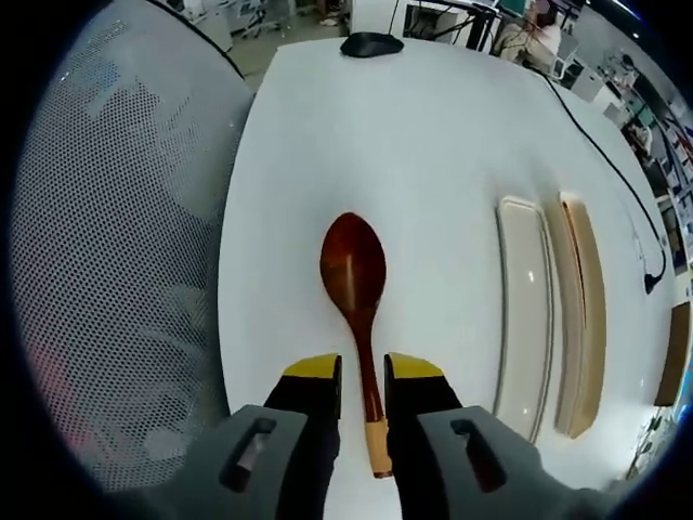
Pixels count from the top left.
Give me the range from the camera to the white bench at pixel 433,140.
189 millimetres.
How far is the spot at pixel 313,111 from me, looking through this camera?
202 millimetres.
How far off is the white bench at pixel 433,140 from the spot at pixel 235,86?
242 millimetres.
